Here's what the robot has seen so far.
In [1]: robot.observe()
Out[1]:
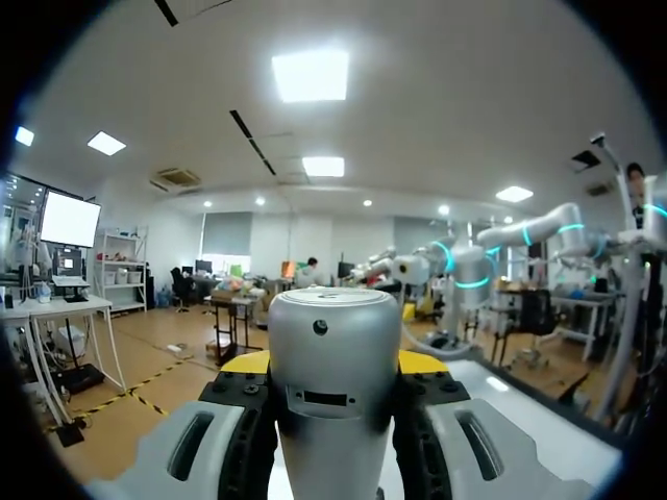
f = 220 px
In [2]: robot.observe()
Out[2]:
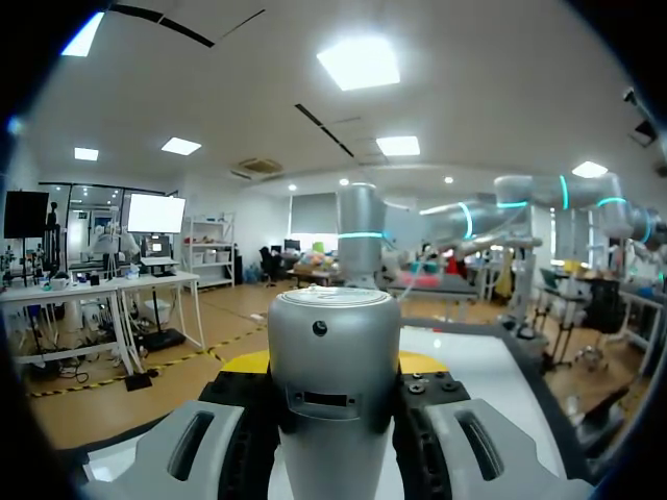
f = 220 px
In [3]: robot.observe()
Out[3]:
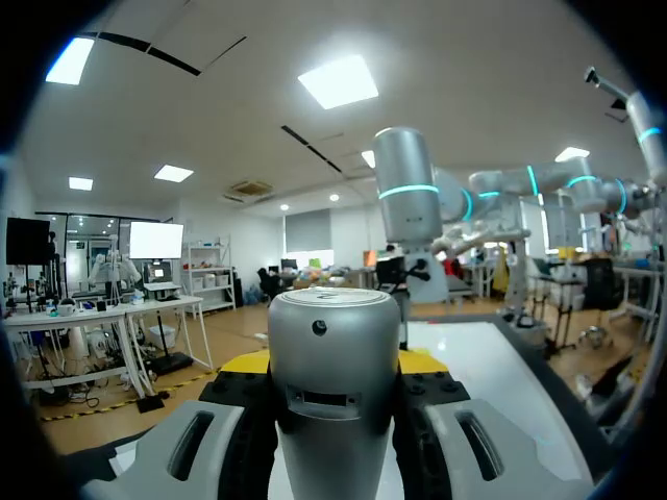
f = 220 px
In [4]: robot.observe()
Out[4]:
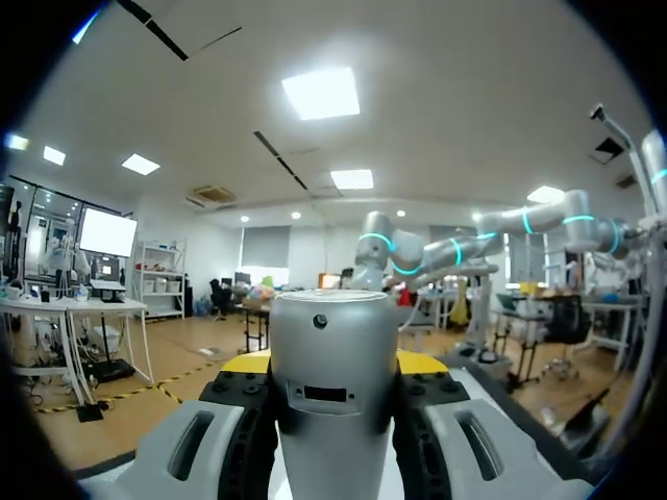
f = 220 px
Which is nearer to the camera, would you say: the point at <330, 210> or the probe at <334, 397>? The probe at <334, 397>, by the look of it.
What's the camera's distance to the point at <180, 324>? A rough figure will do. Its depth is about 3.3 meters.
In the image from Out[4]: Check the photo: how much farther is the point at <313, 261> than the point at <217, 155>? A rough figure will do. By about 3.0 meters.
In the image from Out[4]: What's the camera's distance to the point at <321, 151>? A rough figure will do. It's roughly 2.6 meters from the lens.
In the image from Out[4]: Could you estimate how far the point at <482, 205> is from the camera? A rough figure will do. Close to 3.7 meters.
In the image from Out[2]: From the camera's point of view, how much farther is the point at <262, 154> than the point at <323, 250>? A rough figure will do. By about 0.8 meters.
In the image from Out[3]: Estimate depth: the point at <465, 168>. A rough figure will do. Maybe 3.5 meters.
